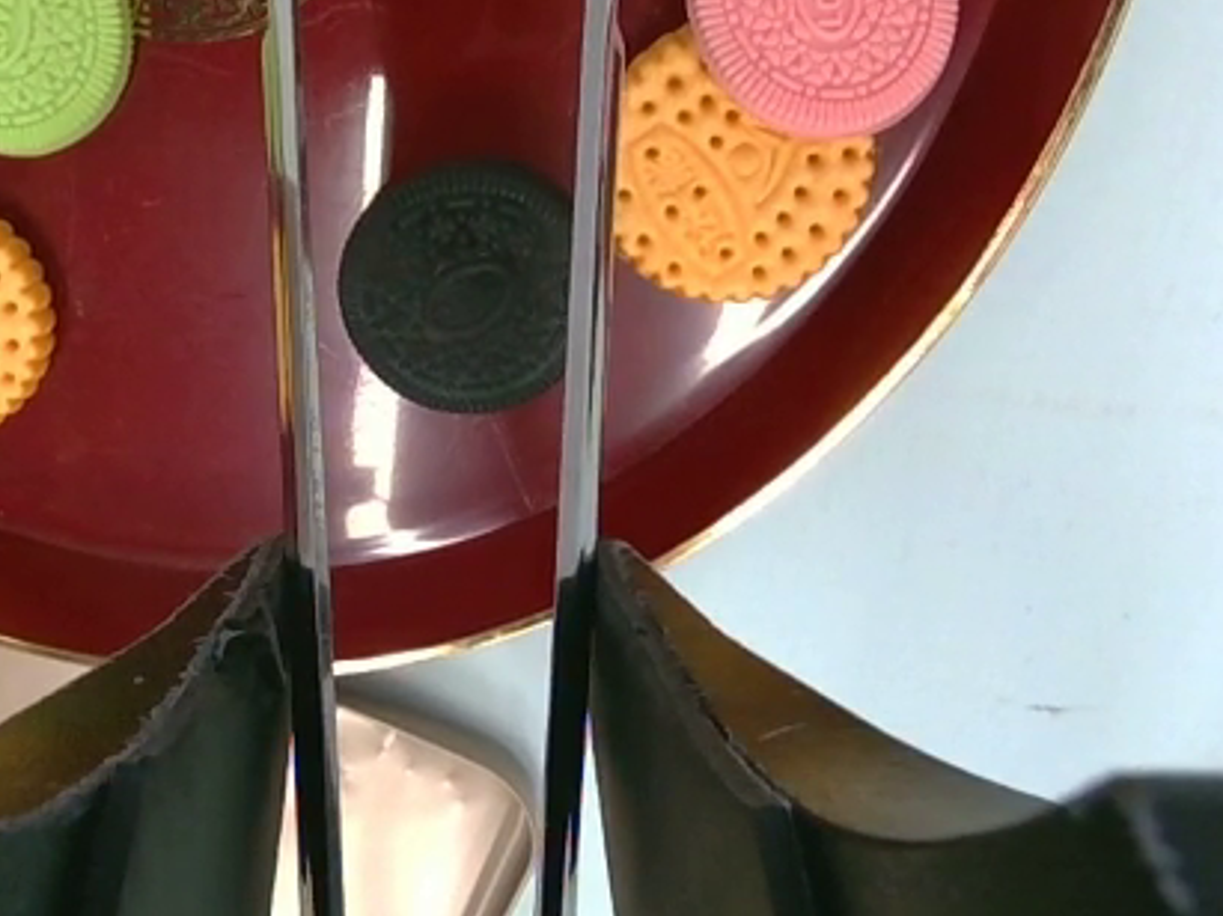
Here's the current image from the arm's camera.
The span of the black cookie from edge to edge is 4.0 centimeters.
From the viewpoint of this photo, the black cookie is 20.3 centimeters away.
